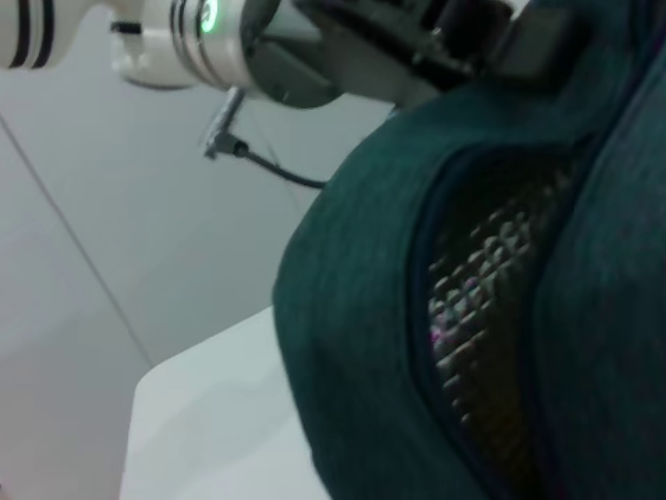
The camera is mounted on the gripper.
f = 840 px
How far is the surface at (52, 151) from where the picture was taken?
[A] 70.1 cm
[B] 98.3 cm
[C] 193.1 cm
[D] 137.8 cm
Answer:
D
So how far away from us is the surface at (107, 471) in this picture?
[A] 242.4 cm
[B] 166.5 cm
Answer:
B
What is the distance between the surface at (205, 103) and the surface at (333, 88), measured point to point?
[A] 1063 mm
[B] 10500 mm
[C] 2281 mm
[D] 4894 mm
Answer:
A
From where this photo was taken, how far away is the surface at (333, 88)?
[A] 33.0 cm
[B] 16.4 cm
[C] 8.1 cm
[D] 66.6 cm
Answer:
A
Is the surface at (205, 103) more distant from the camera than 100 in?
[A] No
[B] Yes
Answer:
A
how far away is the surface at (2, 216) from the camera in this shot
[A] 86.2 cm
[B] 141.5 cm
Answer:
B
